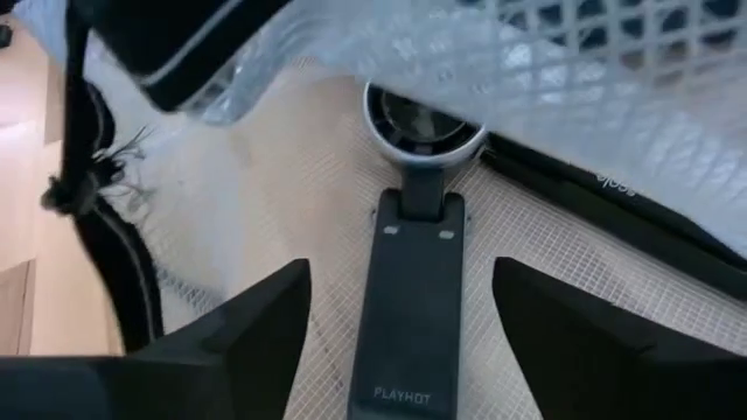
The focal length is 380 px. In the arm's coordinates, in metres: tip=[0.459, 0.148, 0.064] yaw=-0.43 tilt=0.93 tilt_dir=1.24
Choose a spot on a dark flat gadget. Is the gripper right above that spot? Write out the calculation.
Dark flat gadget: at (409, 315)
Going straight down, the gripper lands at: (415, 325)
Error right in the image ≈ -0.002 m
Error up in the image ≈ 0.005 m
Image right, in the arm's axes = (cos(yaw), sin(yaw)) = (cos(-0.43), sin(-0.43)) = (0.909, -0.417)
Image up, in the arm's axes = (-sin(yaw), cos(yaw)) = (0.417, 0.909)
Move = error right * image right + error up * image up = -0.002 * (0.909, -0.417) + 0.005 * (0.417, 0.909) = (0.000, 0.005) m
Goal = tip + move = (0.459, 0.148) + (0.000, 0.005) = (0.459, 0.153) m
Distance to move = sqrt(0.000^2 + 0.005^2) = 0.005 m
Lined up (within 0.02 m)? 0.005 < 0.02, so yes
